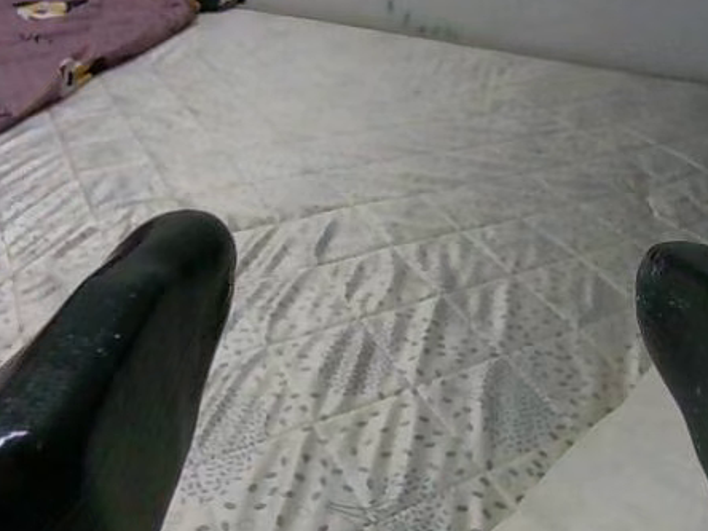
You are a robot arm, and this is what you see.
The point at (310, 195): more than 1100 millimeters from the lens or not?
no
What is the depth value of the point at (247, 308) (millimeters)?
around 655 millimeters
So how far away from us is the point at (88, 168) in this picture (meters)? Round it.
around 0.86 meters
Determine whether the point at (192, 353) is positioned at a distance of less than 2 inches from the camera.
no
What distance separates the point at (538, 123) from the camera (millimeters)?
around 1056 millimeters
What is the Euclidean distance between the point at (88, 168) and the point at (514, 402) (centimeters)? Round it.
around 61 centimeters
